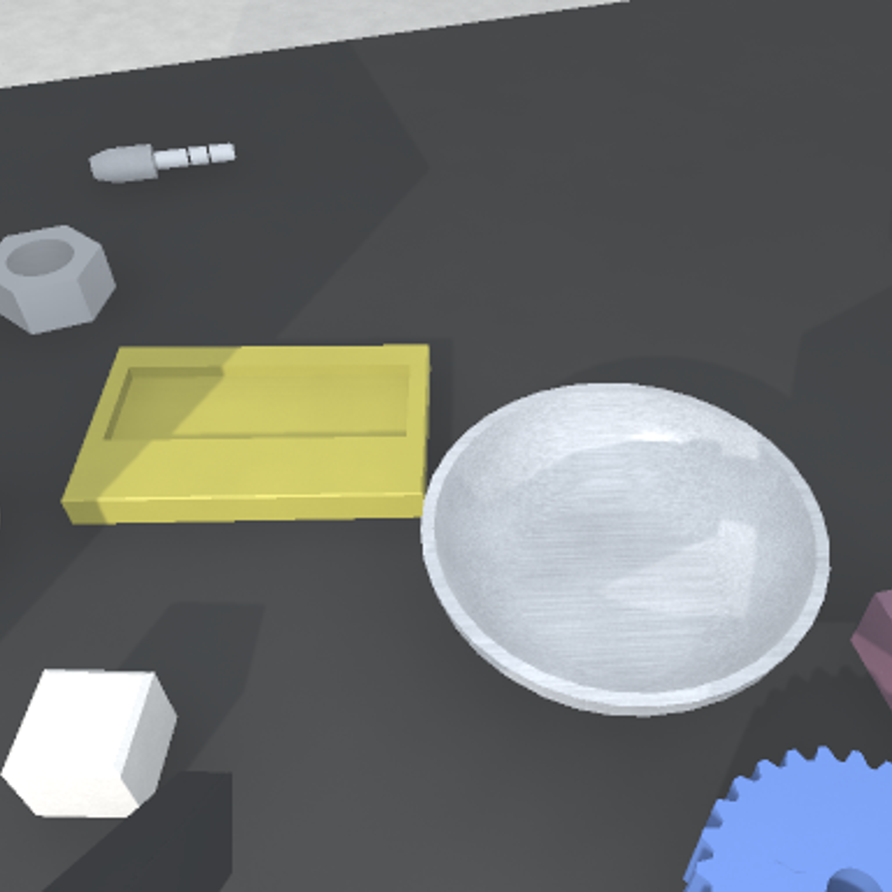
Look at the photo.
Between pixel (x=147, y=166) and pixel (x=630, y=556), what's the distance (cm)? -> 25 centimeters.
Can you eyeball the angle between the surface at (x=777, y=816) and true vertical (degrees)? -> 90°.
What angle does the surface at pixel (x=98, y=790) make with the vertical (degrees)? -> 0°.
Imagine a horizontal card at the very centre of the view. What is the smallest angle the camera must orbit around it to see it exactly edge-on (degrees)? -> 47°.
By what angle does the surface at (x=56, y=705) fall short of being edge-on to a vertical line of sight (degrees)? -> 90°.
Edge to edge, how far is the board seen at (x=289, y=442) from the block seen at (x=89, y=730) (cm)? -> 6 centimeters.
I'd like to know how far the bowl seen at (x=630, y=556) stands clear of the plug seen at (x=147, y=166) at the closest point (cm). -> 19 centimeters.
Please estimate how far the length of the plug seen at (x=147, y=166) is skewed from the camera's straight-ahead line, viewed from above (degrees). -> 79°.
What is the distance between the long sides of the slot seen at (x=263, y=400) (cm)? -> 3 centimeters.
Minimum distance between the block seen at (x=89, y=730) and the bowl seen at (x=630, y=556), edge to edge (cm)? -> 6 centimeters.
